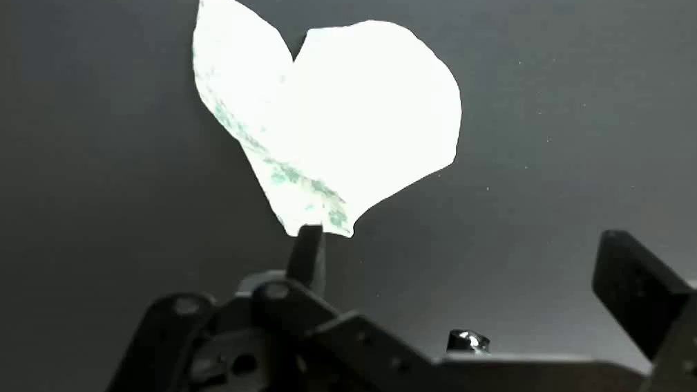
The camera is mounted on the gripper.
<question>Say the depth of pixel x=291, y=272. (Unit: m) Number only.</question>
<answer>0.130</answer>
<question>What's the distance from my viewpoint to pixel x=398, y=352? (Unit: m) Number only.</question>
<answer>0.089</answer>
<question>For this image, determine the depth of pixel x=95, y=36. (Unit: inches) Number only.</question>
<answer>16.3</answer>
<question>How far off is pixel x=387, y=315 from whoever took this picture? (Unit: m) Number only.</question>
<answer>0.559</answer>
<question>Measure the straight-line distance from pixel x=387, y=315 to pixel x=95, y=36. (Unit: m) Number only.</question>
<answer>0.386</answer>
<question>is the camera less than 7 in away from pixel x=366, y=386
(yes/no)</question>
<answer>yes</answer>
